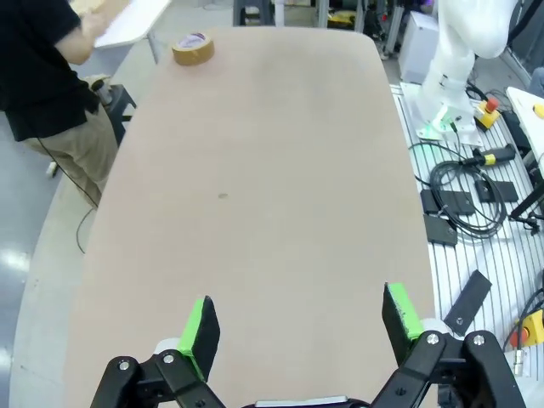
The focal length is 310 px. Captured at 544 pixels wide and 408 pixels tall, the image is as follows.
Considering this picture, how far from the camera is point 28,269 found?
1.371 metres

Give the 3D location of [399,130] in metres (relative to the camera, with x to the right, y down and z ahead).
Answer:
(0.276, -0.163, 0.607)

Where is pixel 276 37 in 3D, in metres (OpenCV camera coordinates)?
(0.019, -0.477, 0.781)

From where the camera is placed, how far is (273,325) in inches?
16.89

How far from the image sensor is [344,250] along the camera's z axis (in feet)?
1.578

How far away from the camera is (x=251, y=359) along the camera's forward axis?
404 mm

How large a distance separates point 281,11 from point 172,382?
100.06 inches

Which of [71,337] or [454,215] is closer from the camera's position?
[71,337]

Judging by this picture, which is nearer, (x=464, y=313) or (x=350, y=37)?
(x=464, y=313)

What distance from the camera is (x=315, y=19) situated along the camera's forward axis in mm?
2462

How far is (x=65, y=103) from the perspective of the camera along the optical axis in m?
0.685

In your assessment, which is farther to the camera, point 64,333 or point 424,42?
point 424,42

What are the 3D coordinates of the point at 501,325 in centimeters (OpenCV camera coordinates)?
(53.4, 27.4, 53.0)

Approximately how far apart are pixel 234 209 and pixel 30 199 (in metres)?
1.860

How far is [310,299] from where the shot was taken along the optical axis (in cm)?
44.6

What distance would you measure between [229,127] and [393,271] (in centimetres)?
41.4

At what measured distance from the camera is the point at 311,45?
0.760 metres

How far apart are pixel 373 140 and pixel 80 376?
0.694 m

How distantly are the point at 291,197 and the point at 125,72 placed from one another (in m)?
2.356

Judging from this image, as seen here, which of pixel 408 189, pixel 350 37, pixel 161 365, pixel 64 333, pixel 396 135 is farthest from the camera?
pixel 64 333

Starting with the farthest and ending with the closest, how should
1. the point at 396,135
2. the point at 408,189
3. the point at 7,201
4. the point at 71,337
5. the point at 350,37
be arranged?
the point at 7,201 > the point at 350,37 > the point at 396,135 > the point at 408,189 > the point at 71,337

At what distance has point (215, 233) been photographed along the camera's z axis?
1.639 ft

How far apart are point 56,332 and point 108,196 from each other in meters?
1.224
